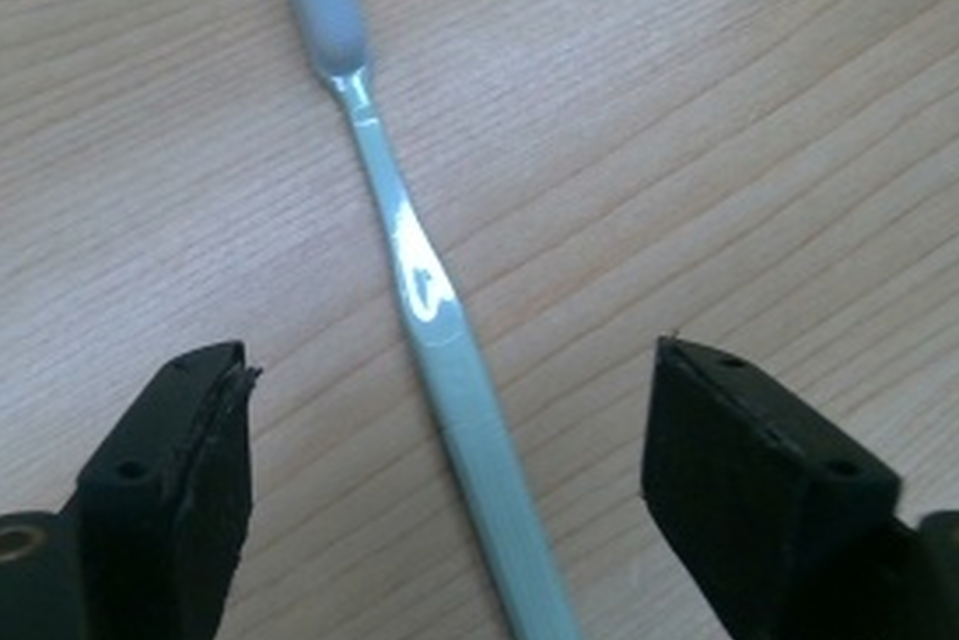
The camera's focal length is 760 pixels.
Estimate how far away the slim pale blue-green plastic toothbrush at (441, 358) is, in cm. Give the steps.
Real size ≈ 1.3 cm
Edge pixels: (419, 367), (478, 346)
Size in pixels = √((478 - 419)² + (367 - 346)²) = 63 px
Depth = focal length × real size / size in pixels = 760 × 1.3 / 63 = 15.7 cm
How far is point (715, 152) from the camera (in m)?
0.165
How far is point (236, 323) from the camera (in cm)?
15.9
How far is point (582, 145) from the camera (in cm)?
16.3
